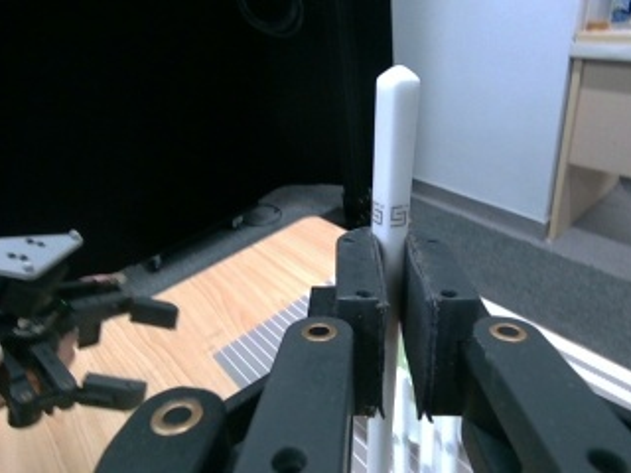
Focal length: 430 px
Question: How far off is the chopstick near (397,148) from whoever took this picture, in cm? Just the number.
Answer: 8.6

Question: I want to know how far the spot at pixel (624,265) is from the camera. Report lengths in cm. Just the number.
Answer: 137.6

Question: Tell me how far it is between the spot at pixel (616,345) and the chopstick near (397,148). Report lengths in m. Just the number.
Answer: 1.364

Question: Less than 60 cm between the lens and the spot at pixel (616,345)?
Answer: No

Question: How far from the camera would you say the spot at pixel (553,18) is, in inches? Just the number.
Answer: 48.4

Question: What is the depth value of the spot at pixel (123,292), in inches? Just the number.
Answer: 15.1

